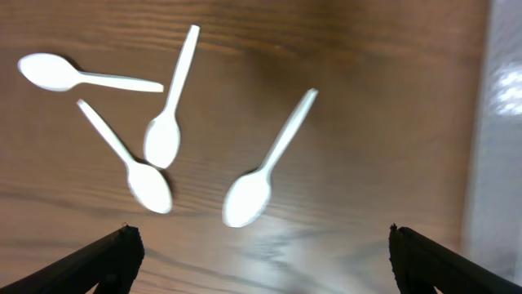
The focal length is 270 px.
Wrist image vertical direction from the tool axis for the white plastic spoon near (46,69) = Up.
lateral move to align with the white plastic spoon near (46,69) = Left by 26.6 cm.
fingertip-to-utensil handle near (299,113) distance = 20.9 cm.
gripper approach offset of the white plastic spoon near (46,69) = 25.9 cm.
